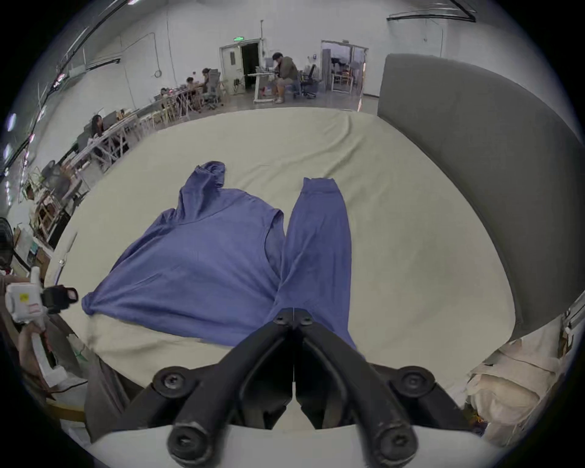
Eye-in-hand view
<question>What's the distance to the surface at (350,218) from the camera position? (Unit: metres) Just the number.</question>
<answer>0.352</answer>
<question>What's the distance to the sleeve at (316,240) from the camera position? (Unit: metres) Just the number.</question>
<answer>0.310</answer>
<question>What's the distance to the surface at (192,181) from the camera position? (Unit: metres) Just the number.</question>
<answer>0.408</answer>
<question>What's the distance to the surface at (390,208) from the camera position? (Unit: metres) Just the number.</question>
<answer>0.371</answer>
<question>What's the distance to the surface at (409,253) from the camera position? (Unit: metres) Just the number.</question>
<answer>0.295</answer>
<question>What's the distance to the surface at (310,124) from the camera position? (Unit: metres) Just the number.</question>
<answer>0.728</answer>
